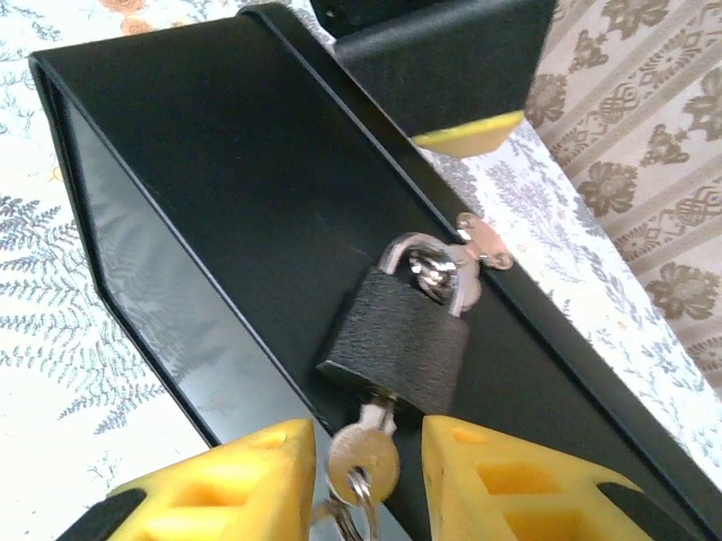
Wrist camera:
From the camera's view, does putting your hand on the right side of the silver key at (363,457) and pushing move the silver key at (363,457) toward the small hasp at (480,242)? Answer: No.
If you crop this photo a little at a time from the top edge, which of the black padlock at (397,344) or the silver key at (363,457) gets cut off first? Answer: The black padlock.
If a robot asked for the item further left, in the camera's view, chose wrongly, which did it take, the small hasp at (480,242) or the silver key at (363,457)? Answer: The small hasp.
